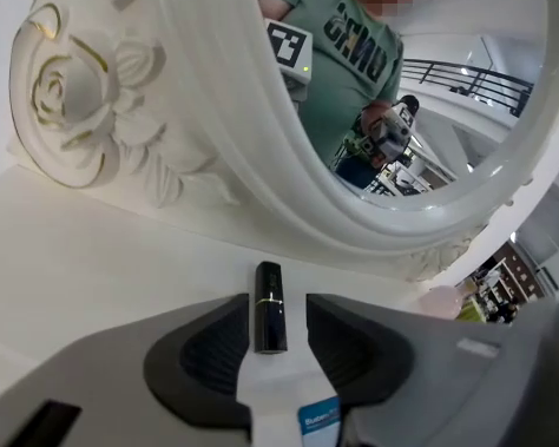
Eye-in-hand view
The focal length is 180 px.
At what distance from the camera does pixel (x=263, y=144) appear? Report lengths in cm. Roughly is fine. Digits only.
Answer:
9
What's the depth of pixel (x=245, y=61) in this frame? Report lengths in cm. Roughly is fine. Digits only.
Answer:
6
Find a black lipstick tube and give the pixel. Don't guess: give "missing" if it isn't shown.
Answer:
(x=270, y=308)
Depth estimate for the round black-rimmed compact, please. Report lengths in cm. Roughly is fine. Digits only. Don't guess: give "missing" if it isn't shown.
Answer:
missing
